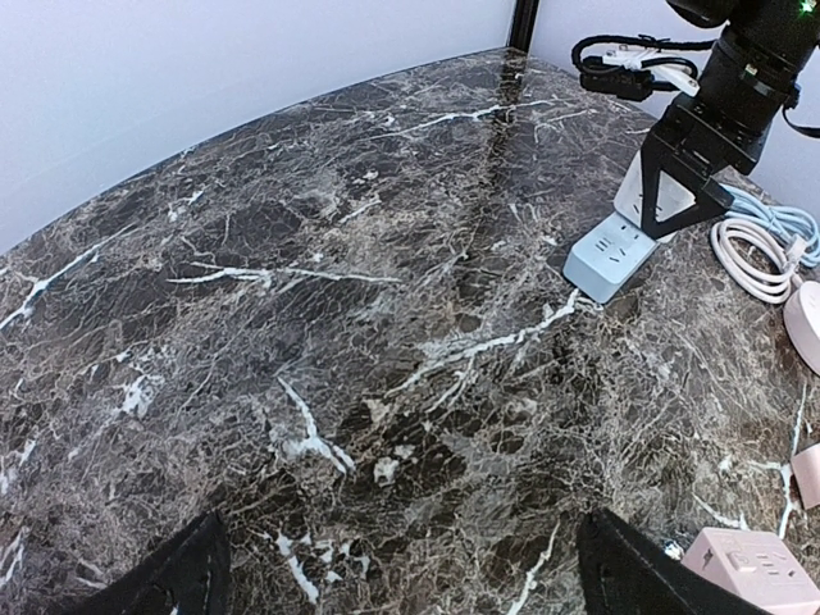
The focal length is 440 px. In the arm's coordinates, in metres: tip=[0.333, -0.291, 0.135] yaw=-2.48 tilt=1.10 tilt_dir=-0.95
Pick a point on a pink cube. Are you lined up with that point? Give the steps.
Pink cube: pixel (733, 557)
Spot straight below the gripper: (391, 578)
Gap right in the picture ≈ 0.150 m
Gap up in the picture ≈ -0.019 m (as if seen from straight overhead; perspective puts the point's pixel above the landing spot)
Picture right, in the arm's axes = (cos(yaw), sin(yaw)) = (cos(-2.48), sin(-2.48)) = (-0.789, -0.614)
Picture up, in the arm's axes = (-sin(yaw), cos(yaw)) = (0.614, -0.789)
Move = gap right × picture right + gap up × picture up = 0.150 × (-0.789, -0.614) + (-0.019) × (0.614, -0.789) = (-0.130, -0.077) m
New position = tip + move = (0.333, -0.291) + (-0.130, -0.077) = (0.203, -0.368) m
Distance to move = √((-0.130)² + (-0.077)²) = 0.151 m
Lined up (within 0.02 m)? 0.151 ≥ 0.02, so no
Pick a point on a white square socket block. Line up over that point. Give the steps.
White square socket block: pixel (613, 250)
Spot straight below the gripper: (391, 578)
Gap right in the picture ≈ 0.163 m
Gap up in the picture ≈ 0.204 m
Picture right, in the arm's axes = (cos(yaw), sin(yaw)) = (cos(-2.48), sin(-2.48)) = (-0.789, -0.614)
Picture up, in the arm's axes = (-sin(yaw), cos(yaw)) = (0.614, -0.789)
Move = gap right × picture right + gap up × picture up = 0.163 × (-0.789, -0.614) + 0.204 × (0.614, -0.789) = (-0.003, -0.261) m
New position = tip + move = (0.333, -0.291) + (-0.003, -0.261) = (0.330, -0.552) m
Distance to move = √((-0.003)² + (-0.261)²) = 0.261 m
Already lined up (within 0.02 m)? 0.261 ≥ 0.02, so no
